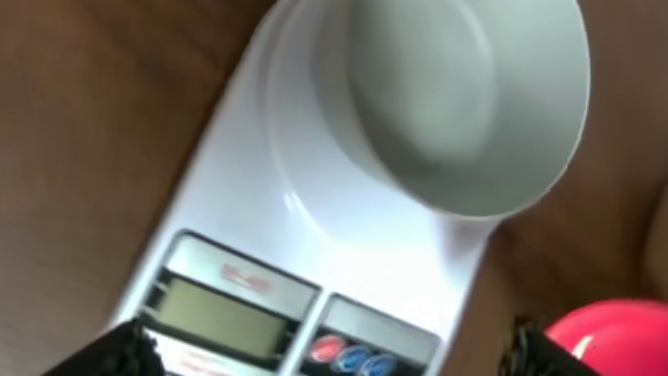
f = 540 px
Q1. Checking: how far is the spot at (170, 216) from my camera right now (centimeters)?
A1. 20.7 centimeters

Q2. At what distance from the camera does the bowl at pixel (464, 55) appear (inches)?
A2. 9.8 inches

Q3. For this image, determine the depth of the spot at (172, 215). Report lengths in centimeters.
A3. 20.7 centimeters

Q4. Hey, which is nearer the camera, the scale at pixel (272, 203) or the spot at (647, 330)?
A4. The spot at (647, 330)

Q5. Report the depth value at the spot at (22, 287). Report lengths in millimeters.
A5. 203 millimeters

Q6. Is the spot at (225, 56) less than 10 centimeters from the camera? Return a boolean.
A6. False

